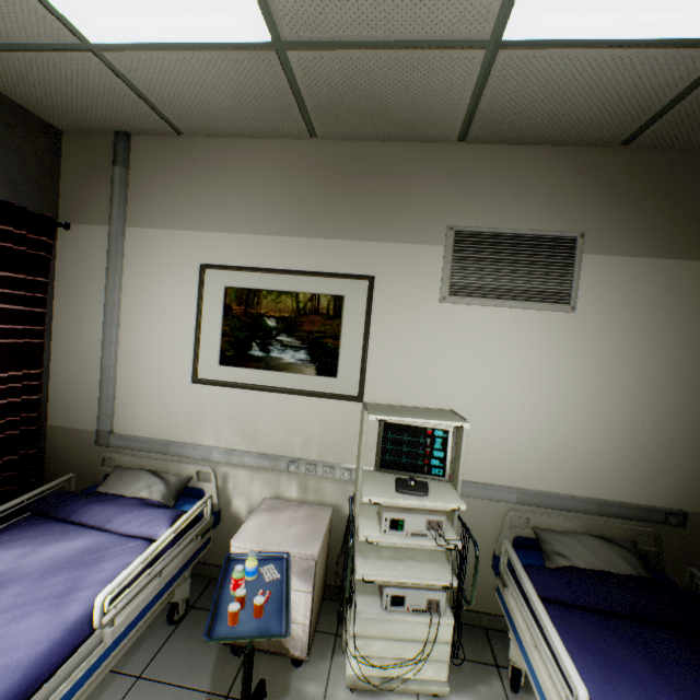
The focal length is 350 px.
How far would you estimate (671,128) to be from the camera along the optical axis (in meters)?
2.02

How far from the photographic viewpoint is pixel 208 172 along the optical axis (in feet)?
8.48

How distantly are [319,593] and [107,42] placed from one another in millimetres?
3335

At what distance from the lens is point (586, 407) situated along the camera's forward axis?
2.32 meters

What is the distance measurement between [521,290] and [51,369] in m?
3.59

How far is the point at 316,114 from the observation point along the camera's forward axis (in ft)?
7.17

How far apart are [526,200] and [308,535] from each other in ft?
8.41

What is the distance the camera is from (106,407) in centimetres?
269

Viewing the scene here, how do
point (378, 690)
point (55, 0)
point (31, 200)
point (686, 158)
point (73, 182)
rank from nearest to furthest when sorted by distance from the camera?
1. point (55, 0)
2. point (378, 690)
3. point (686, 158)
4. point (31, 200)
5. point (73, 182)

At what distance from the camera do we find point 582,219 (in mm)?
2287

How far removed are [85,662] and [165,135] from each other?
3129 mm

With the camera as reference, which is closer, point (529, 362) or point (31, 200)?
point (529, 362)

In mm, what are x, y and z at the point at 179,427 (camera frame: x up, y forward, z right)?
(-590, 2678, -1301)

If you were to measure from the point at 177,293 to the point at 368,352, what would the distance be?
1.51m

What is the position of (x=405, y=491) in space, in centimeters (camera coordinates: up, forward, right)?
(-78, 193, 30)

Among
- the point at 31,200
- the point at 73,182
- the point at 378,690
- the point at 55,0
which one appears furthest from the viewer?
the point at 73,182

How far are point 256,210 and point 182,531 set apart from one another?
7.22ft

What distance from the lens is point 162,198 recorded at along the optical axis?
2635mm

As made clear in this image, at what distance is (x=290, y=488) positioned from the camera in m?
2.59

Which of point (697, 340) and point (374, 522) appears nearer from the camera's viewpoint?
point (374, 522)

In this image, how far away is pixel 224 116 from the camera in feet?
7.54

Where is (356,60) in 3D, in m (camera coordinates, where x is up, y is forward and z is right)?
(1.43, 1.73, 0.03)

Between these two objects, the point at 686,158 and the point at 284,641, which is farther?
the point at 686,158
